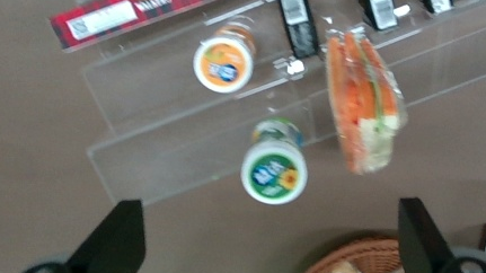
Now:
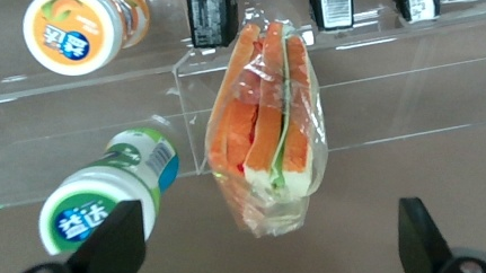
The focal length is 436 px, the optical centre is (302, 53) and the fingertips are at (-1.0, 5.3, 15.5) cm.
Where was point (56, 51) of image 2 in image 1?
[217, 78]
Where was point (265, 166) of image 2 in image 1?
[372, 116]
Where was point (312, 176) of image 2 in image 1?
[399, 118]
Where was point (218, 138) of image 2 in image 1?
[341, 106]
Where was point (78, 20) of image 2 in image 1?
[228, 57]
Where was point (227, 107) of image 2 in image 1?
[339, 89]
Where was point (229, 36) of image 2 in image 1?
[318, 47]
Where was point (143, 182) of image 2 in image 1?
[294, 146]
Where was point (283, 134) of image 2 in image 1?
[376, 97]
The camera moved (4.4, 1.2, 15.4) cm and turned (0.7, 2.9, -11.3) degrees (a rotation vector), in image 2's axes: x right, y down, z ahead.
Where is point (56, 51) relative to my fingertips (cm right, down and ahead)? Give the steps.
Match in image 1: (217, 78)
Lens distortion: small
Corrected for the turn = (217, 78) rotated by (-0.7, -2.9, 11.3) degrees = (190, 64)
Shift in x = 190 - 56 = 134 px
Pixels from centre = 190 - 302 = -112 px
Depth = (focal length * move right - pixels from centre * move ahead) / shift = (436 * 4.4 - (-112) * 15.4) / 134 = (1918.4 - (-1724.8)) / 134 = 3643.2 / 134 = 27.2 cm
Right of the camera: about -15.5 cm
Down from the camera: about -0.1 cm
Offset = (right, down, depth) - fingertips = (-15.5, -0.1, 27.2) - (-1.0, 5.3, 15.5) = (-14.5, -5.4, 11.7) cm
Is that point where the fingertips would close? no
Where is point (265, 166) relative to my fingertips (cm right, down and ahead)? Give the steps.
Match in image 1: (372, 116)
Lens distortion: small
Corrected for the turn = (372, 116) rotated by (-0.7, -2.9, 11.3) degrees = (336, 131)
Shift in x = 336 - 265 = 71 px
Pixels from centre = 336 - 302 = 34 px
Depth = (focal length * move right - pixels from centre * move ahead) / shift = (436 * 4.4 - 34 * 15.4) / 71 = (1918.4 - 523.6) / 71 = 1394.8 / 71 = 19.6 cm
Right of the camera = (x - centre x) * depth / focal length = (265 - 302) * 19.6 / 436 = -1.7 cm
Down from the camera = (y - centre y) * depth / focal length = (166 - 53) * 19.6 / 436 = 5.1 cm
Offset = (right, down, depth) - fingertips = (-1.7, 5.1, 19.6) - (-1.0, 5.3, 15.5) = (-0.7, -0.2, 4.1) cm
Is that point where the fingertips would close? no
